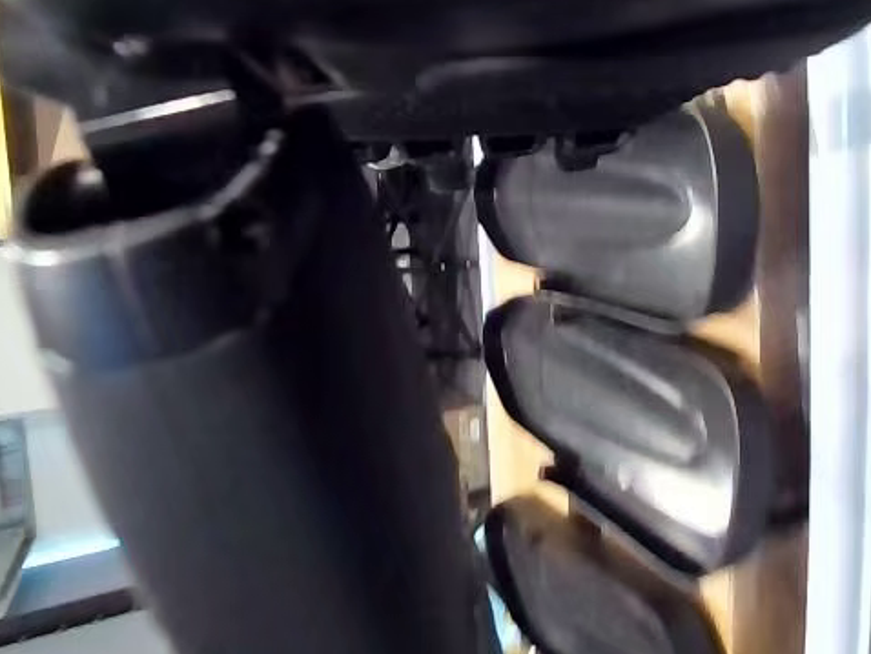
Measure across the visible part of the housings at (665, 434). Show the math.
Actual span: about 23.8 cm
Opposite edges: (500, 306), (767, 514)
Span in the image = sqrt((767 - 500)^2 + (514 - 306)^2) = 338 px
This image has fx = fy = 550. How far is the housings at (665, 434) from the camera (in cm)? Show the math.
Distance from the camera = focal length * actual span / span in the image = 550 * 23.8 / 338 = 38.7 cm
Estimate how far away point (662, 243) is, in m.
0.325
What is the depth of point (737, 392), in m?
0.299
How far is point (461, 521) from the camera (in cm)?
8.7
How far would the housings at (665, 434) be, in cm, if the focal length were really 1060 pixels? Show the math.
Distance from the camera = focal length * actual span / span in the image = 1060 * 23.8 / 338 = 74.6 cm
